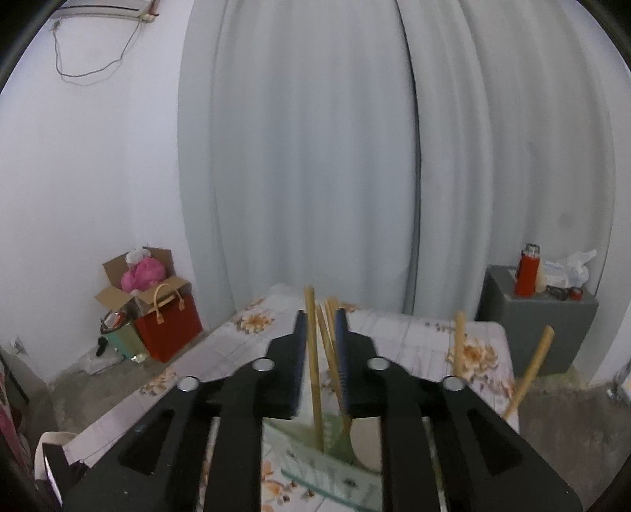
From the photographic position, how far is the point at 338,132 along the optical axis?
838mm

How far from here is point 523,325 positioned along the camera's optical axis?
66.1 cm

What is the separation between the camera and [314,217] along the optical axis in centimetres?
101.0

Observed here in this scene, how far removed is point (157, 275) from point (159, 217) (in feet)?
1.061

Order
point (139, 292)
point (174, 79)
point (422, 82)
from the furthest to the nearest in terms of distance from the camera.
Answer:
point (139, 292), point (174, 79), point (422, 82)

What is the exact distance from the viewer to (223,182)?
3.643ft

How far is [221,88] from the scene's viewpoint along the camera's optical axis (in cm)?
93.8

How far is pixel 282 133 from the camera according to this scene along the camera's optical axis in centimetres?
92.0

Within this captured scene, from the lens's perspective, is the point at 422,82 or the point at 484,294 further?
the point at 484,294

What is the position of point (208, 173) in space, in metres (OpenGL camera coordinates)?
(-0.558, 0.456, -1.095)

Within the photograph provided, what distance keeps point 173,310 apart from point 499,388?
4.331ft

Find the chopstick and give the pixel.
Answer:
(314,355)

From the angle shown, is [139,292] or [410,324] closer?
[410,324]

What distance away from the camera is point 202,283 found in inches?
46.85

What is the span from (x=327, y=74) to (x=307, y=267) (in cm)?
84.9

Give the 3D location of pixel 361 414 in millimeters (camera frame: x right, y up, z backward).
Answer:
(15, -51, -70)

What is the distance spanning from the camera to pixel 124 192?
1.155 metres

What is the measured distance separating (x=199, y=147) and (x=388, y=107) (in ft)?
2.907
